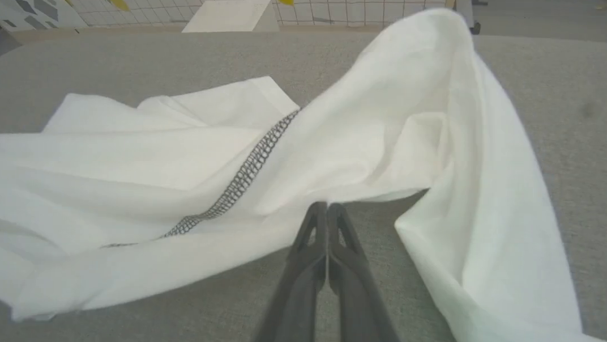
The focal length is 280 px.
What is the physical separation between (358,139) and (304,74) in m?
0.139

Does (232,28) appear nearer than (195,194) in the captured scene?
No

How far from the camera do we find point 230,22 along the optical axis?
0.770 metres

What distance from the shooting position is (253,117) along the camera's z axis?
230 mm

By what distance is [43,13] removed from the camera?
108.0cm

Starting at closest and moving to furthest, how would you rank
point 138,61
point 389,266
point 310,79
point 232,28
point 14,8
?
1. point 389,266
2. point 310,79
3. point 138,61
4. point 232,28
5. point 14,8

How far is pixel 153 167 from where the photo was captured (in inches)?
6.69

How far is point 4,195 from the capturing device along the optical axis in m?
0.162

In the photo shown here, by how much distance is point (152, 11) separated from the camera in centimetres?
94.3

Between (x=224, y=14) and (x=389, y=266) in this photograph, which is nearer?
(x=389, y=266)

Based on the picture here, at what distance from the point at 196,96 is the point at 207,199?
130 mm

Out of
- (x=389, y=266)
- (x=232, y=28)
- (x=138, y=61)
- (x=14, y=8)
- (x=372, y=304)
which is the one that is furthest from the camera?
(x=14, y=8)

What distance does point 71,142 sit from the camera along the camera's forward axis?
17.3cm

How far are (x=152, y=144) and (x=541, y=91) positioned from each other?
11.17 inches

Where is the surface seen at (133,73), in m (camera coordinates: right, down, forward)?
(-0.190, -0.109, 0.321)

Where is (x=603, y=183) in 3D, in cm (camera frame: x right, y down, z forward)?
(19.0, 0.7, 16.1)

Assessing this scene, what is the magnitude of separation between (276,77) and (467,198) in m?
0.201

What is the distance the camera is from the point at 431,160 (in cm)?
14.4

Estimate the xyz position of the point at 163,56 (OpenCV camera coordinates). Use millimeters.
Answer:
(-160, -132, 331)

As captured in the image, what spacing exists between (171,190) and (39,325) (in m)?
0.146

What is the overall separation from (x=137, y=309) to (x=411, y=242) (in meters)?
0.171

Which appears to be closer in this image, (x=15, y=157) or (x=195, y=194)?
(x=195, y=194)

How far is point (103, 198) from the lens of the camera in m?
0.158
